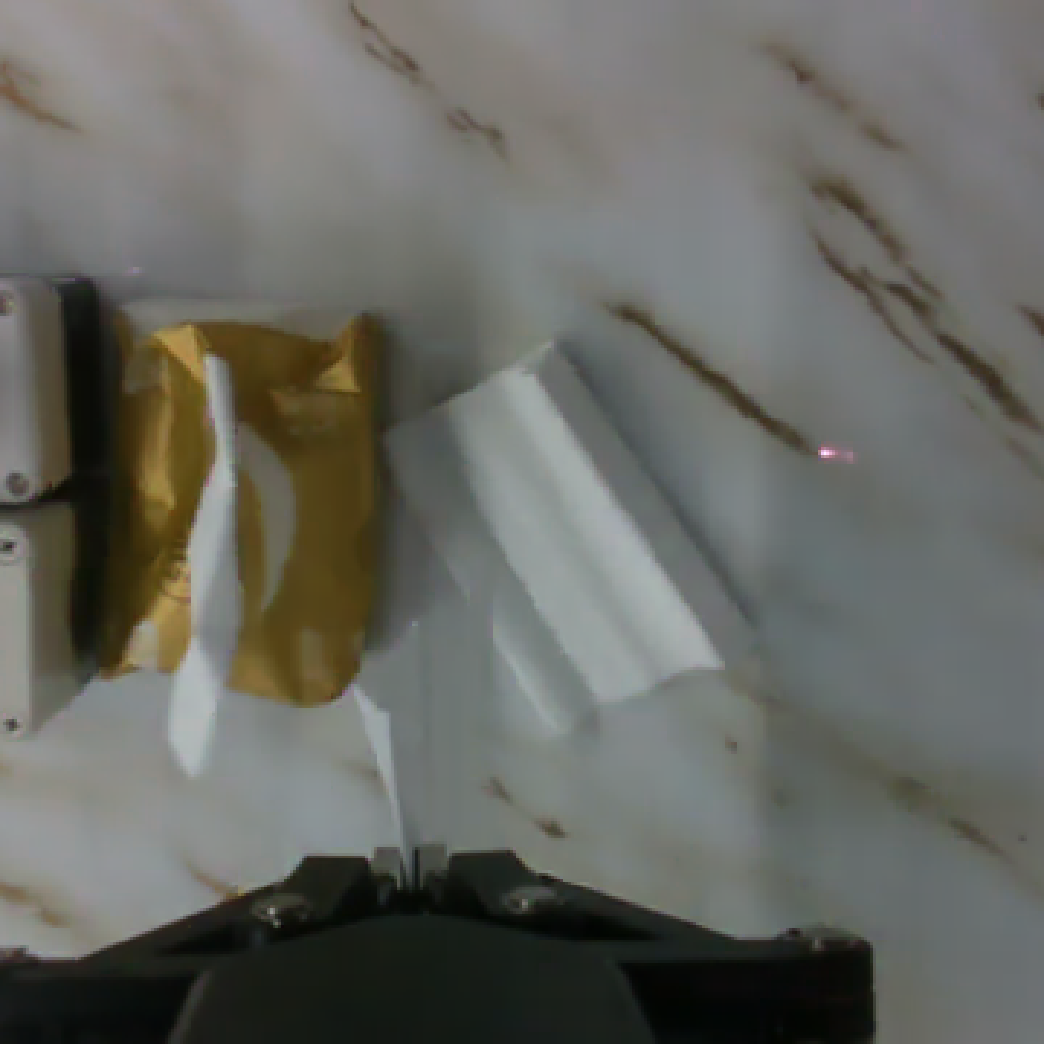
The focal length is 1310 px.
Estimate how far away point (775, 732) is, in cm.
48.3
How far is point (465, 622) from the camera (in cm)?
48.7
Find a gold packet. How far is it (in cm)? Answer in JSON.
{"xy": [297, 352], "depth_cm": 43.0}
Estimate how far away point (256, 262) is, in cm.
46.8
